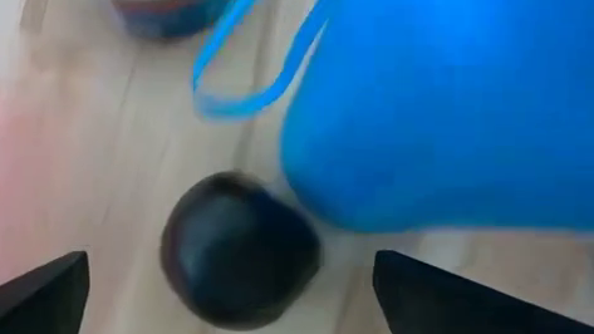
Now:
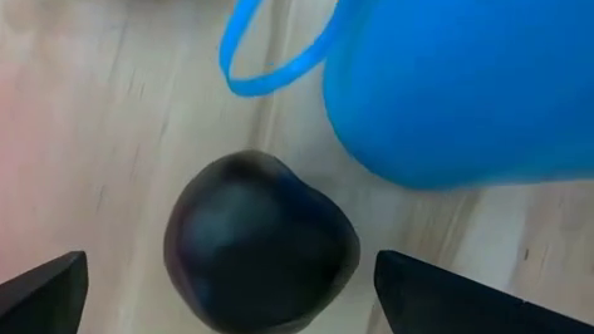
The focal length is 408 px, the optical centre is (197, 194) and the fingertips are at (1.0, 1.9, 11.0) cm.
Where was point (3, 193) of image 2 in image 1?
[19, 207]
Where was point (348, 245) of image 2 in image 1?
[312, 245]
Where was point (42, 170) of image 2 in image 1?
[55, 187]
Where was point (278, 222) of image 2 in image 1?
[257, 228]
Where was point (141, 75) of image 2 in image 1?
[144, 112]
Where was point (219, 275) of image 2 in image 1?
[207, 271]
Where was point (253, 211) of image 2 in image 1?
[236, 218]
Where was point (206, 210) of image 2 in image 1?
[196, 217]
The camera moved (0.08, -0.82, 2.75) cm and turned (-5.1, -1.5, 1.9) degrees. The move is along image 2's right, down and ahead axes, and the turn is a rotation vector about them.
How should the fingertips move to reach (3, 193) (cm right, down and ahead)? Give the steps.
In image 1: (19, 207)
Lens distortion: small
Corrected for the turn = (19, 207) rotated by (5.1, 1.5, -1.9) degrees = (31, 176)
Shift in x = 31 - 3 = 28 px
Pixels from centre = 31 - 197 = -166 px
Depth = (focal length * move right - pixels from centre * move ahead) / shift = (408 * 0.08 - (-166) * 2.75) / 28 = (32.64 - (-456.5)) / 28 = 489.14 / 28 = 17.5 cm
Right of the camera = (x - centre x) * depth / focal length = (3 - 197) * 17.5 / 408 = -8.3 cm
Down from the camera = (y - centre y) * depth / focal length = (193 - 194) * 17.5 / 408 = 0.0 cm
Offset = (right, down, depth) - fingertips = (-8.3, 0.0, 17.5) - (1.0, 1.9, 11.0) = (-9.3, -1.9, 6.5) cm
Between the fingers? no
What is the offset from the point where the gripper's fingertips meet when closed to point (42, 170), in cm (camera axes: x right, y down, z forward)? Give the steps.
In image 1: (55, 187)
Lens distortion: small
Corrected for the turn = (55, 187) rotated by (5.1, 1.5, -1.9) degrees = (65, 155)
Shift in x = 65 - 42 = 23 px
Pixels from centre = 65 - 197 = -132 px
Depth = (focal length * move right - pixels from centre * move ahead) / shift = (408 * 0.08 - (-132) * 2.75) / 23 = (32.64 - (-363)) / 23 = 395.64 / 23 = 17.2 cm
Right of the camera = (x - centre x) * depth / focal length = (42 - 197) * 17.2 / 408 = -6.5 cm
Down from the camera = (y - centre y) * depth / focal length = (170 - 194) * 17.2 / 408 = -1.0 cm
Offset = (right, down, depth) - fingertips = (-6.5, -1.0, 17.2) - (1.0, 1.9, 11.0) = (-7.5, -2.9, 6.2) cm
Between the fingers? no
